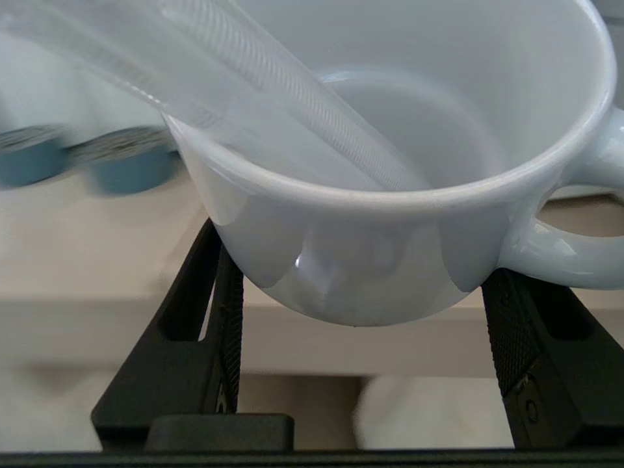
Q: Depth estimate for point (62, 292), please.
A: 398mm
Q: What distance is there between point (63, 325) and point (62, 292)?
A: 45mm
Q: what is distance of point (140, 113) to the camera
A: 610mm
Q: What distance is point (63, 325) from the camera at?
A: 422mm
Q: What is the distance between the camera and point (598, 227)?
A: 403mm
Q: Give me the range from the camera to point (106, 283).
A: 401mm
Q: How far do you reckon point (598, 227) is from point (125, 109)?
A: 611mm
